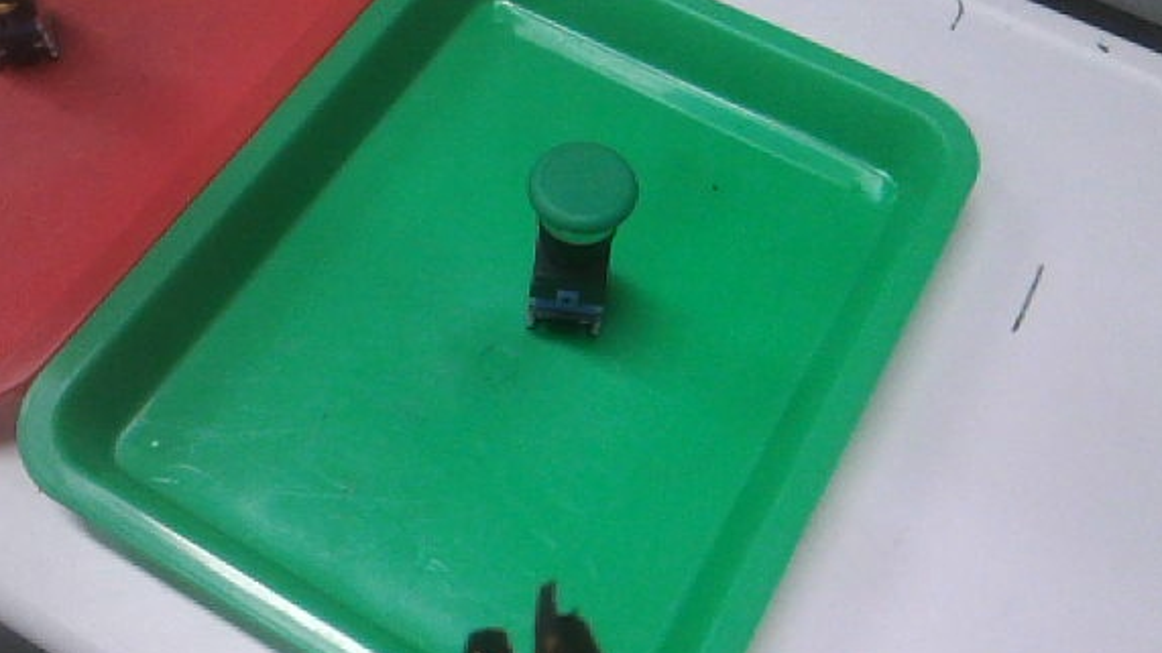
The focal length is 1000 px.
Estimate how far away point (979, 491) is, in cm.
38.4
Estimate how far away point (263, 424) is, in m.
0.38
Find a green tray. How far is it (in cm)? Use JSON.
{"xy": [312, 413], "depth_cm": 38.4}
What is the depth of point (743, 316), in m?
0.41
